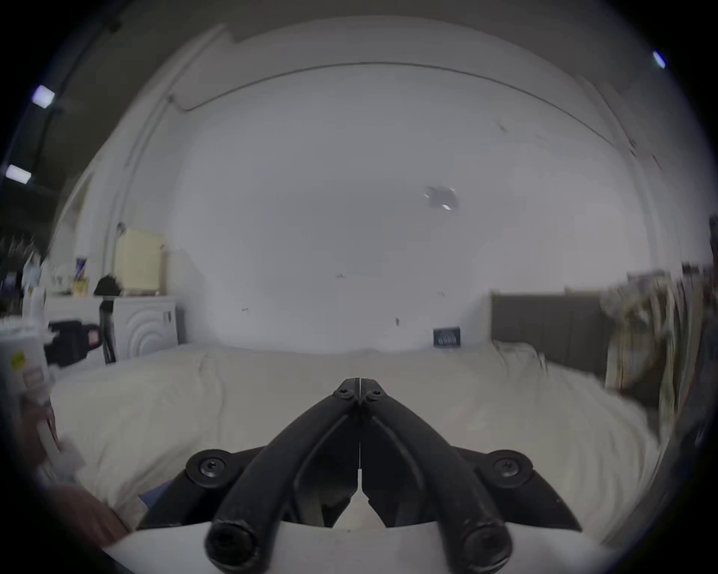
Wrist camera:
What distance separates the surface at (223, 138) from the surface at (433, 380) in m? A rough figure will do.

2.4

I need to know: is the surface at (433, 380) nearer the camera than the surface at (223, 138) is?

Yes.

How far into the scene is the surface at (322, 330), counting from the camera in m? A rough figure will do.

1.2

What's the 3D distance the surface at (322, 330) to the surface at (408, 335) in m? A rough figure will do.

0.5

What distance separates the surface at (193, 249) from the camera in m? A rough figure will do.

1.3

